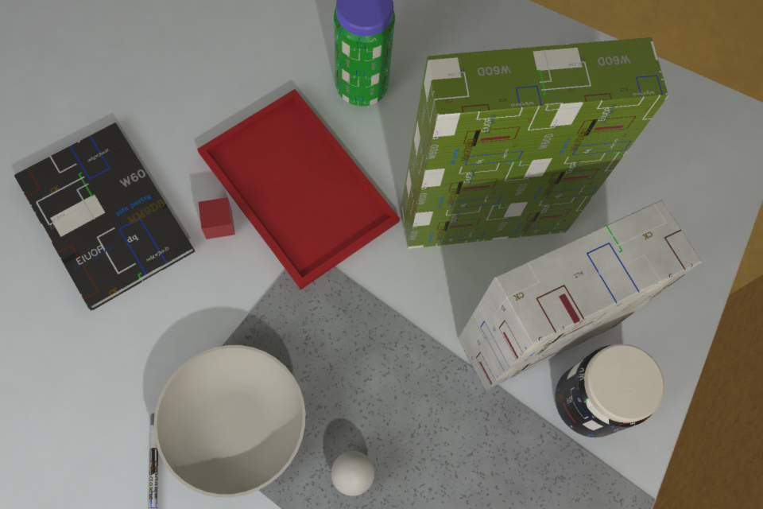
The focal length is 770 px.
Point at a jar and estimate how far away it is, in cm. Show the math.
Position in the image: (363, 49)
Opposite edges: (335, 52), (391, 52)
Span in the image = 391 - 335 = 56 px
Real span ~ 6.1 cm
Depth = focal length * real span / span in the image = 770 * 6.1 / 56 = 83.9 cm
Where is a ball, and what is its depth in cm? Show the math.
Position in the image: (352, 473)
Opposite edges: (352, 451), (352, 495)
Span in the image = 495 - 451 = 44 px
Real span ~ 4.2 cm
Depth = focal length * real span / span in the image = 770 * 4.2 / 44 = 73.5 cm
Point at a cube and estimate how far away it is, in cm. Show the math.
Position in the image: (216, 218)
Opposite edges: (213, 200), (219, 236)
Span in the image = sqrt((219 - 213)**2 + (236 - 200)**2) = 36 px
Real span ~ 4.0 cm
Depth = focal length * real span / span in the image = 770 * 4.0 / 36 = 85.6 cm
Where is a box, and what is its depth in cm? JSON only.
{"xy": [523, 137], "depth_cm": 63.9}
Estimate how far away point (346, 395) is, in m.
0.805
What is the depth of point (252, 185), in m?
0.878
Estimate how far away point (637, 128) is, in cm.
65.0
